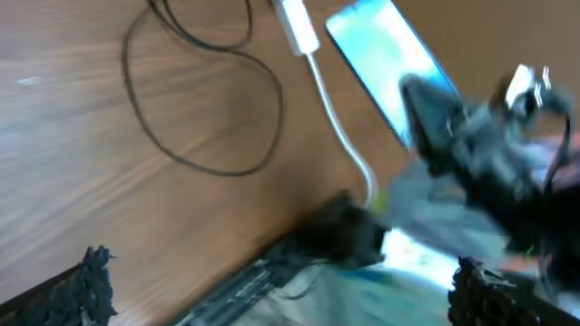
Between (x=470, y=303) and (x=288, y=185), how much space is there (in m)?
0.56

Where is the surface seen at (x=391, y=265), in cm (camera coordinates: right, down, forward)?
(14.2, 14.4, 51.3)

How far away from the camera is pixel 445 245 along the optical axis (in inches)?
42.07

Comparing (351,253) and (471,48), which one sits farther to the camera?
(471,48)

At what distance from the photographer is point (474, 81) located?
871 mm

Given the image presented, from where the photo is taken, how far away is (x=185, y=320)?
0.48 meters

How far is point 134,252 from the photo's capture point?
46.4 centimetres

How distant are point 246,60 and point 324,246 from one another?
34.0 cm

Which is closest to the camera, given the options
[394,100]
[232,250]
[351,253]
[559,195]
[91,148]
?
[559,195]

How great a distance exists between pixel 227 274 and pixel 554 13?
0.81 metres

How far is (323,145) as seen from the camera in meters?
0.72

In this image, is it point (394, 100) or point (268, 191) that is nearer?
point (394, 100)

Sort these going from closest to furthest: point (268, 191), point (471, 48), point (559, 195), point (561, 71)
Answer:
1. point (559, 195)
2. point (268, 191)
3. point (561, 71)
4. point (471, 48)

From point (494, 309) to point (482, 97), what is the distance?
91.8cm

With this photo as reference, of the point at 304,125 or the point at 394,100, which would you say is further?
the point at 304,125

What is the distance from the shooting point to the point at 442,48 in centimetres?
89.6

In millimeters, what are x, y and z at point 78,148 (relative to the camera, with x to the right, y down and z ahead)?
(-260, -18, 438)

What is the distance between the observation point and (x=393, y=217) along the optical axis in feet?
2.93

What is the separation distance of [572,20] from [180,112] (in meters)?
0.77

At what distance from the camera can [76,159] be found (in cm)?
43.5

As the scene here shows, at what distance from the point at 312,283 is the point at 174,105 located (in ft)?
1.22

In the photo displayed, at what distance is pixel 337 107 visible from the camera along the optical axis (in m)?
0.77

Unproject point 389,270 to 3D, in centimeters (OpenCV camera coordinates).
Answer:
(14.0, 15.3, 51.8)
